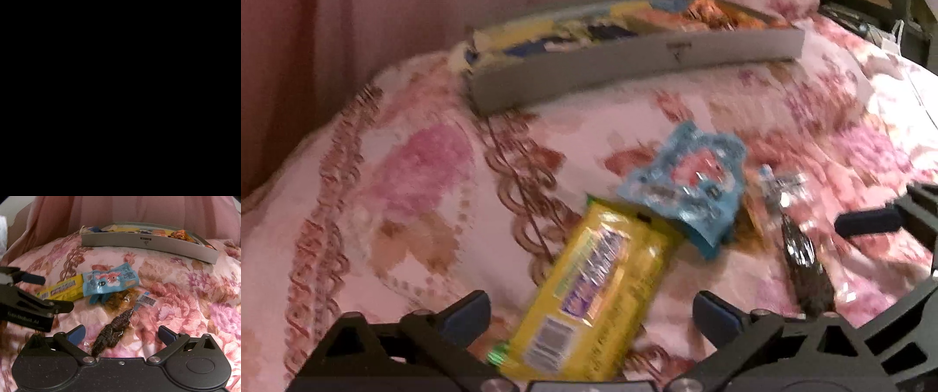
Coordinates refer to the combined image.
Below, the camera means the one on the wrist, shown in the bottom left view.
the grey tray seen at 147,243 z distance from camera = 21.6 cm
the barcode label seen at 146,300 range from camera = 17.7 cm
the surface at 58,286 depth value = 18.6 cm
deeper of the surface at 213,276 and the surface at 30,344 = The surface at 213,276
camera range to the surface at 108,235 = 22.7 cm
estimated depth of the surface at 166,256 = 21.5 cm
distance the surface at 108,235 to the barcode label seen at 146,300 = 17.2 cm
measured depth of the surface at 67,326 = 14.6 cm
